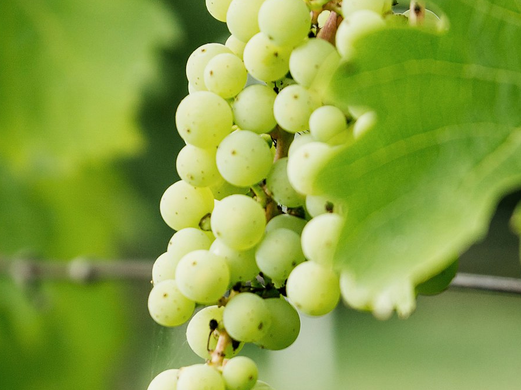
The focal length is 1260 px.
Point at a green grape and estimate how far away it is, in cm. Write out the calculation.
Pixel: (203, 119)
Endpoints: (176, 111), (231, 128)
Size in pixels = √((231 − 176)² + (128 − 111)²) = 58 px
Actual size ≈ 1.4 cm
Depth = focal length × actual size / size in pixels = 1260 × 1.4 / 58 = 30.4 cm
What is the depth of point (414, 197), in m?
0.25
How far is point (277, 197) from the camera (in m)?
0.31
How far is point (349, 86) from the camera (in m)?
0.25
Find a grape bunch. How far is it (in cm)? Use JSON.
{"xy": [258, 177], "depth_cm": 30.4}
